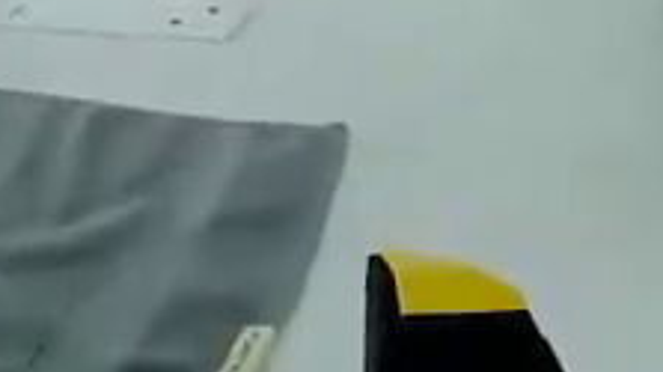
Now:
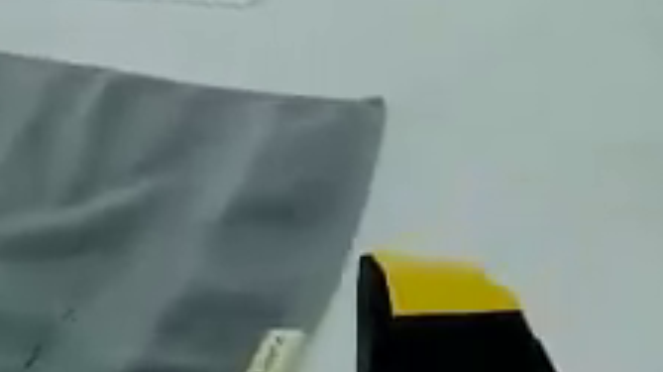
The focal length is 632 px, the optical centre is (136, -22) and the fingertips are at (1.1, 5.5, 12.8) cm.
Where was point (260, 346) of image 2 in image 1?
[236, 341]
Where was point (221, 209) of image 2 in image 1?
[200, 224]
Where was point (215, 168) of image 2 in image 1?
[191, 191]
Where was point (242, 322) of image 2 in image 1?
[222, 320]
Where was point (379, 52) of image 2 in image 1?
[343, 81]
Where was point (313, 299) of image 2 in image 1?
[283, 300]
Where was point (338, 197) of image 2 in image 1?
[304, 212]
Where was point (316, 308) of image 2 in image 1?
[286, 307]
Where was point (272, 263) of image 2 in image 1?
[250, 267]
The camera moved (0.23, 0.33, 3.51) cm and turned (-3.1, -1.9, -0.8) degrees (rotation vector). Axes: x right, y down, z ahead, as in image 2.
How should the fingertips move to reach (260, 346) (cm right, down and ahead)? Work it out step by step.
Match in image 1: (236, 341)
Lens distortion: large, but it mostly cancels out here
With the camera's turn undone = (236, 341) rotated by (3.1, 1.9, 0.8) degrees = (250, 300)
Parallax in y = 300 - 346 = -46 px
Pixels from centre = 300 - (-22) = 322 px
Depth = (focal length * move down - pixels from centre * move ahead) / parallax = (632 * 0.33 - 322 * 3.51) / (-46) = (208.56 - 1130.22) / (-46) = -921.66 / (-46) = 20.0 cm
Right of the camera ≈ 4.5 cm
Down from the camera ≈ 13.5 cm
Offset = (right, down, depth) - fingertips = (4.5, 13.5, 20.0) - (1.1, 5.5, 12.8) = (3.4, 8.0, 7.2) cm
If I closed now, would that point be between the fingertips? no
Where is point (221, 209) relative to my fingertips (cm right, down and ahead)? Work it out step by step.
Match in image 1: (200, 224)
Lens distortion: too large to triangulate
Depth by eye ≈ 28.2 cm
Right of the camera ≈ 4.0 cm
Down from the camera ≈ 10.9 cm
Offset = (right, down, depth) - fingertips = (4.0, 10.9, 28.2) - (1.1, 5.5, 12.8) = (2.9, 5.4, 15.4) cm
If I closed now, would that point be between the fingertips? no
